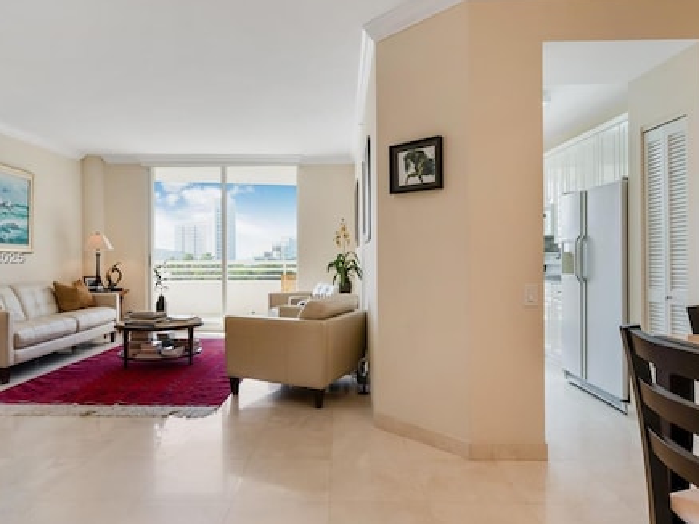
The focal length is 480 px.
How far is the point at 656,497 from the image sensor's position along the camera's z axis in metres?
1.21

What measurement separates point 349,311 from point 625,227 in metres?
2.18

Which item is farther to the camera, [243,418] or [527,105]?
[243,418]

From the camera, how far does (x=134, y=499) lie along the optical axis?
87.2 inches

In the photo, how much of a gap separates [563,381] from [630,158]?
208cm

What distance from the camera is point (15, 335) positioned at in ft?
14.1

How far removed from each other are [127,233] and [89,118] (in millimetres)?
2418

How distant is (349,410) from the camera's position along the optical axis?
3.57 m

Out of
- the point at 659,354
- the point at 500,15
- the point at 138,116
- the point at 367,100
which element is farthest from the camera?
the point at 138,116

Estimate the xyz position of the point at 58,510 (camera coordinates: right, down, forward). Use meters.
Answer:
(-1.29, 1.10, 2.10)

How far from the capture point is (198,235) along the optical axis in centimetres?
761

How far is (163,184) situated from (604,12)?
6.61 metres

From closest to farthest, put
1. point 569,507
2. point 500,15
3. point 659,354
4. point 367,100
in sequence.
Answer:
1. point 659,354
2. point 569,507
3. point 500,15
4. point 367,100

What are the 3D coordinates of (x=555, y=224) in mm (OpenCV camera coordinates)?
(2191, -404, 5237)

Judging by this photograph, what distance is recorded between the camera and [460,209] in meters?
2.75

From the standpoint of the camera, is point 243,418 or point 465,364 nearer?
point 465,364

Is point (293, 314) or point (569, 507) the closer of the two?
point (569, 507)

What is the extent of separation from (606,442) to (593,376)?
1.01 metres

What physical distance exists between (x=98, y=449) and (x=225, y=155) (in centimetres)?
523

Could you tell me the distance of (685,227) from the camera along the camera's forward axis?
10.0 feet

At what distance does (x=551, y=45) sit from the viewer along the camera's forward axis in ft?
9.01

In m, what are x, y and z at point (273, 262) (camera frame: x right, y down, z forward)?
(-1.24, 0.01, 7.78)

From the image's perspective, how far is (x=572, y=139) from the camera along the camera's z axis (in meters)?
4.92
